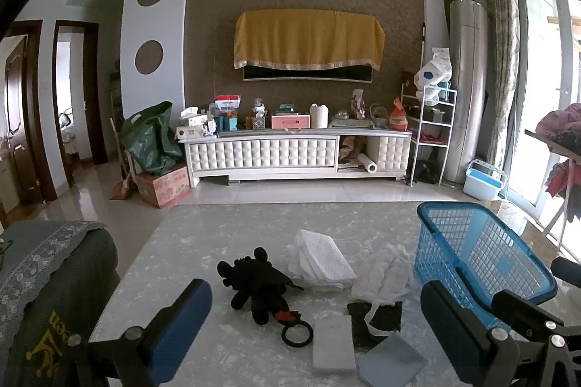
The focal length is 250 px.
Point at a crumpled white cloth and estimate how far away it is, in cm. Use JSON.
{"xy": [384, 276], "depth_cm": 41.6}
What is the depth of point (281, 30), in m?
1.502
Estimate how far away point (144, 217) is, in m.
1.345
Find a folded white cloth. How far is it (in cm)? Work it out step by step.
Location: (320, 265)
Endpoints: (290, 253), (353, 271)
Span in pixels = √((353 − 290)² + (271 − 253)²) = 66 px
Actual span ≈ 11.9 cm
Distance = focal length × actual span ÷ span in pixels = 250 × 11.9 ÷ 66 = 45.1 cm
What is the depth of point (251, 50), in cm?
154.8
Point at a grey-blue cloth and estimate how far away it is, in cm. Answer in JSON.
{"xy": [391, 364], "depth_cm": 28.0}
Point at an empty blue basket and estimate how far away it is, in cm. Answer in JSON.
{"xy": [480, 256], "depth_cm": 40.2}
